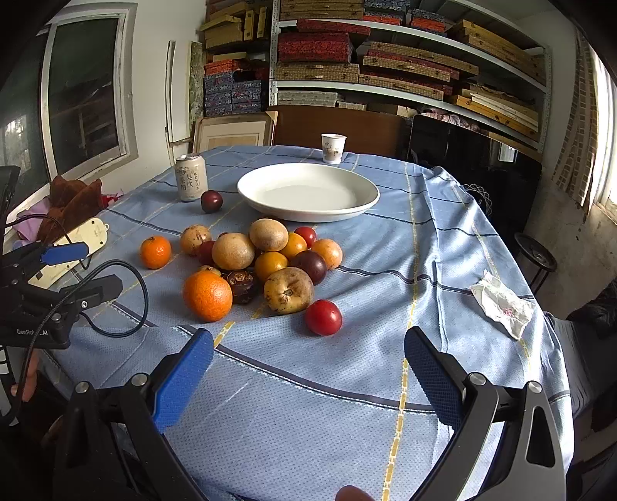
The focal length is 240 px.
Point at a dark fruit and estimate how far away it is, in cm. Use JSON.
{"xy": [309, 261], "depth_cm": 24.5}
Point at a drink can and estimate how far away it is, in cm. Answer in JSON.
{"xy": [191, 180], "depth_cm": 40.0}
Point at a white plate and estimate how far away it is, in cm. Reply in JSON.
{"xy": [292, 192], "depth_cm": 45.2}
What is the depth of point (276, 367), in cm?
17.2
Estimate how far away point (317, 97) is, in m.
1.271
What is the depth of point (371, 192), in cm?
42.4
